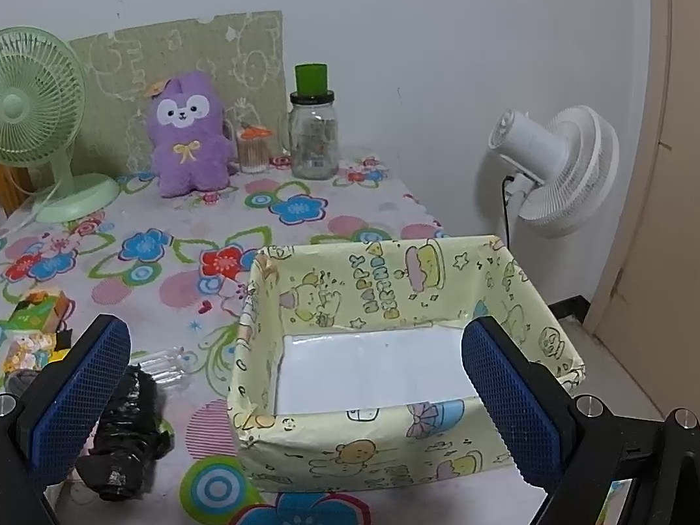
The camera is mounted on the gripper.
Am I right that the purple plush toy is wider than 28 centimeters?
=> No.
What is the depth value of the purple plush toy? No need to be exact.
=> 63 centimeters.
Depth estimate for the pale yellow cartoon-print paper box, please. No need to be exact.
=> 31 centimeters.
